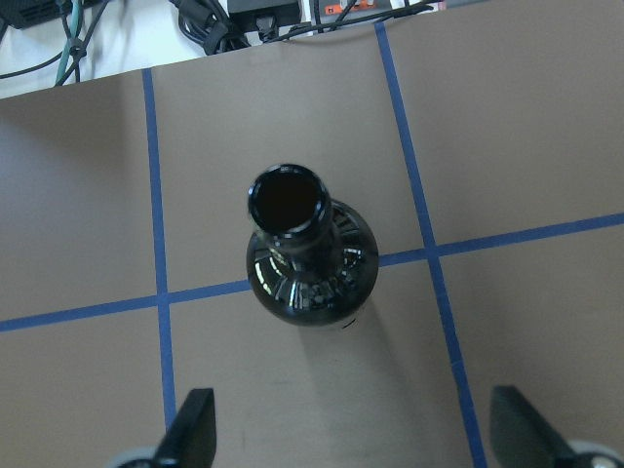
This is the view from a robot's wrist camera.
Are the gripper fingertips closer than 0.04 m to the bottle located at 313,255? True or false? false
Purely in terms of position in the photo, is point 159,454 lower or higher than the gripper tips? lower
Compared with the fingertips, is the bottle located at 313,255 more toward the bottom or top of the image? top
